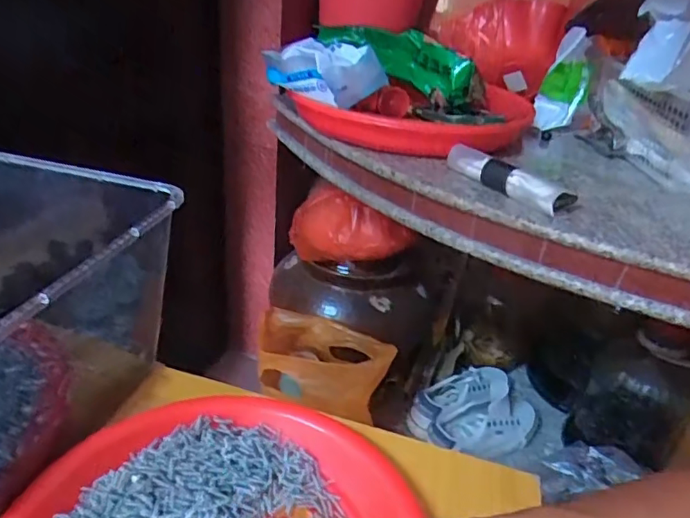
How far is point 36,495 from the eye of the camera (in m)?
0.300

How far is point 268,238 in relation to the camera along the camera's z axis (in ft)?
3.416

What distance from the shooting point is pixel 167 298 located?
44.87 inches

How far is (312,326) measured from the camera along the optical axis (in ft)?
2.823

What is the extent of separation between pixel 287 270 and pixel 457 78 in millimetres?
448

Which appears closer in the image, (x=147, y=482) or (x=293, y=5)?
(x=147, y=482)

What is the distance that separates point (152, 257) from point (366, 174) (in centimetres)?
32.9

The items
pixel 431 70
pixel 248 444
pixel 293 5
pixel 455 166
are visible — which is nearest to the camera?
pixel 248 444

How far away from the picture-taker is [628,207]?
0.591 metres

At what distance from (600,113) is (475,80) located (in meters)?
0.235

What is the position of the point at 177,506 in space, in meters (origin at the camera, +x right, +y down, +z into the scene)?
(-0.097, 0.143, 0.310)

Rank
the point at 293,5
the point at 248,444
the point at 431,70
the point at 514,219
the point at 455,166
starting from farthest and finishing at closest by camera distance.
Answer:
the point at 293,5 → the point at 431,70 → the point at 455,166 → the point at 514,219 → the point at 248,444

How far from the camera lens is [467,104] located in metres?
0.757

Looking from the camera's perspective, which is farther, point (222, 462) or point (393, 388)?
point (393, 388)

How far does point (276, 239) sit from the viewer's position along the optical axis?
1.039 metres

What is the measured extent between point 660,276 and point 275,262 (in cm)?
71.8

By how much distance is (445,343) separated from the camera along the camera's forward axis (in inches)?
42.34

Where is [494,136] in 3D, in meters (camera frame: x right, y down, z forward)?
(0.188, -0.154, 0.671)

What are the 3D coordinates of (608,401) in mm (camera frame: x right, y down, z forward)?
(417, 225, 846)

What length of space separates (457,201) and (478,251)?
0.061m

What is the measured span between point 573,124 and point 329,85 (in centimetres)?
43.5

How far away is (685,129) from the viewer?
2.042 feet
